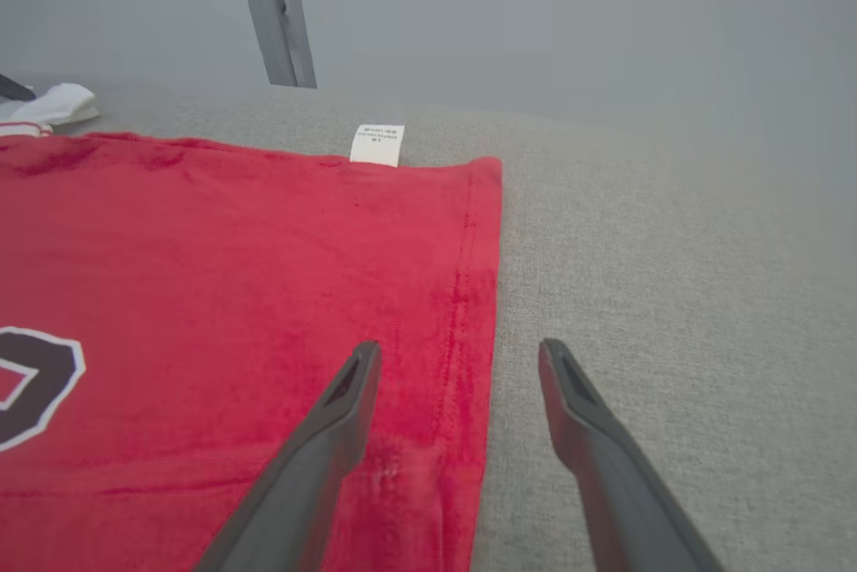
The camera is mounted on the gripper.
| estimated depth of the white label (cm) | 21.3 |
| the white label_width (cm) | 2.5 |
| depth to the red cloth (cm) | 16.2 |
